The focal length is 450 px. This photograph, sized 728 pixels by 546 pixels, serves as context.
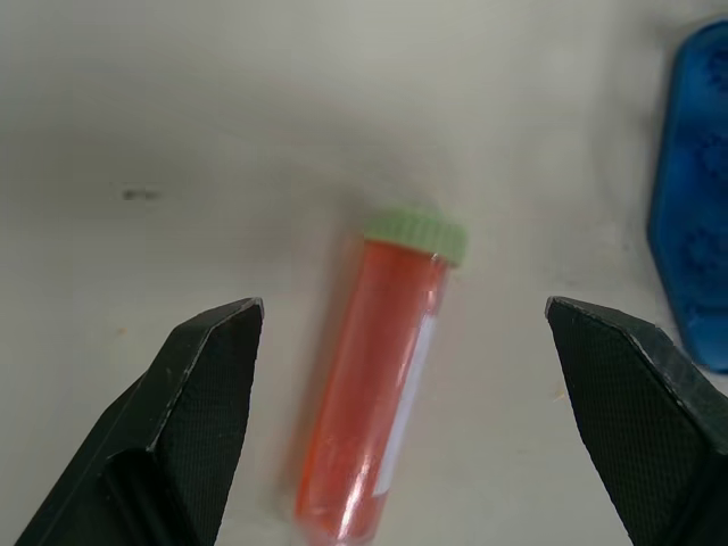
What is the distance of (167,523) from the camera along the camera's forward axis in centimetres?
6.1

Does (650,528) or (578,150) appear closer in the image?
(650,528)

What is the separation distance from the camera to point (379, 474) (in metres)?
0.141

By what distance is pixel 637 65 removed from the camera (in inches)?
6.76

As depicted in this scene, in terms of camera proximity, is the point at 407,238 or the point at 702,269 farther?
the point at 702,269

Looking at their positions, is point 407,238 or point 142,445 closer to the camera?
point 142,445

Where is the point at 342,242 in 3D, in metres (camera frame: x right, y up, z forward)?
(-0.007, 0.011, 0.148)

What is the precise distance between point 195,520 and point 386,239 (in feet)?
0.314

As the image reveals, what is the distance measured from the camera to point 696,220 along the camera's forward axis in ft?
0.557

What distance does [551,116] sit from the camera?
0.542 ft

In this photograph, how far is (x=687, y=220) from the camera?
170 millimetres

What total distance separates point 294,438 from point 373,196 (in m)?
0.084

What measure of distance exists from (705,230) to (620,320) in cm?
12.9

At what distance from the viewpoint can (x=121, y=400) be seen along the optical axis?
2.53 inches

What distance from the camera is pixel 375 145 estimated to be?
0.151 m

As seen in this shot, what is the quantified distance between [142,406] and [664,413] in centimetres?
7.3

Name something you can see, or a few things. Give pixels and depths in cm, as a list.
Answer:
- red tube (382,394): 14.0 cm

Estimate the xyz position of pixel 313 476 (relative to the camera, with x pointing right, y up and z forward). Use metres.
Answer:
(-0.016, -0.064, 0.142)
